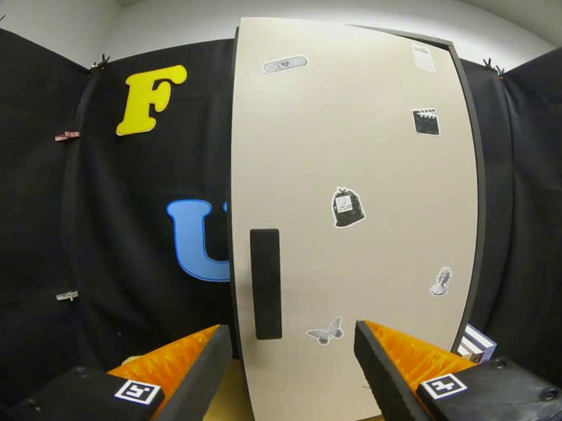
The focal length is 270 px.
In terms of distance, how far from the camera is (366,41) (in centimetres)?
29.2

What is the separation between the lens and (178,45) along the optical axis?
2.674 feet

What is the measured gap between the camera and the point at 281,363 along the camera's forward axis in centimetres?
28.6

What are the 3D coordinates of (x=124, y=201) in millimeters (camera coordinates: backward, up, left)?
(-819, 35, 538)

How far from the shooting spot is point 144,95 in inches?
32.05

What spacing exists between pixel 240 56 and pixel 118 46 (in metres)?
1.138

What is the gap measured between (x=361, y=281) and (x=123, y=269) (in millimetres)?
823

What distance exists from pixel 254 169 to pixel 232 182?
28mm

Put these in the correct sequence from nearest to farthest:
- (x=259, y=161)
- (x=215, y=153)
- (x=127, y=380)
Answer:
1. (x=127, y=380)
2. (x=259, y=161)
3. (x=215, y=153)

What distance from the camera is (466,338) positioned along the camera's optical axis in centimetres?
45.8

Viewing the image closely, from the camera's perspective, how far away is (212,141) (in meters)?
0.803

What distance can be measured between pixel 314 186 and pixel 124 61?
1120 mm

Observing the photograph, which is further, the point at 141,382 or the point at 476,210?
the point at 476,210

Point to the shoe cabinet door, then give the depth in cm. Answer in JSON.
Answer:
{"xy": [350, 219], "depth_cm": 29.1}

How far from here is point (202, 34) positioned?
0.844m

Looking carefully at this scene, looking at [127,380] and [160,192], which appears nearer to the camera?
[127,380]

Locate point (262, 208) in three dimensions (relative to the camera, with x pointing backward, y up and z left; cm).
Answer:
(-28.1, 0.2, 1.9)

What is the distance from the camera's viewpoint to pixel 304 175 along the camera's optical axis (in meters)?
0.285
